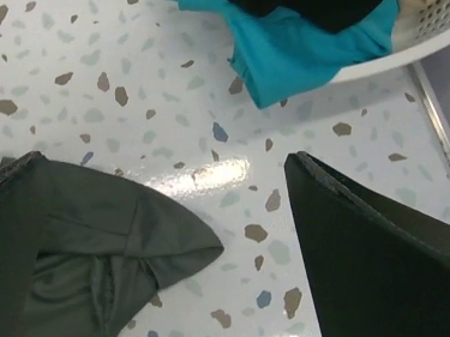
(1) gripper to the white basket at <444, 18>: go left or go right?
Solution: right
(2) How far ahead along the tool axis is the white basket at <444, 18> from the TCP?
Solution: 10.8 inches
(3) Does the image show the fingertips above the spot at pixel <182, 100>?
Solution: no
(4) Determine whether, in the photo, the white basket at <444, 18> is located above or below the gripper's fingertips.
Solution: above
